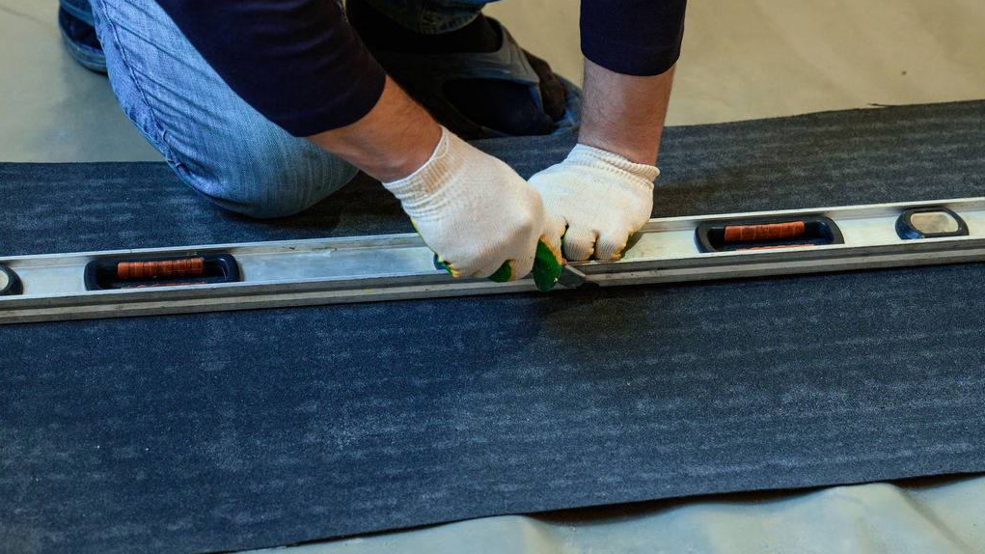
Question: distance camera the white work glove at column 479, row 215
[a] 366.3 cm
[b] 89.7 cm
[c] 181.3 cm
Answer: b

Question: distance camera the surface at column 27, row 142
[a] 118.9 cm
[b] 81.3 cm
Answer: a

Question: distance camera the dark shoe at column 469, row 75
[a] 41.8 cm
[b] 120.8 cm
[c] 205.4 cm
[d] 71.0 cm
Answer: b

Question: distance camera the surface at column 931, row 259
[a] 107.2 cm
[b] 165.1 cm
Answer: a

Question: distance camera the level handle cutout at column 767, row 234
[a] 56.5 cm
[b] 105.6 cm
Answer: b

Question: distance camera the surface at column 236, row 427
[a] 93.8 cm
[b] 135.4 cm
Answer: a

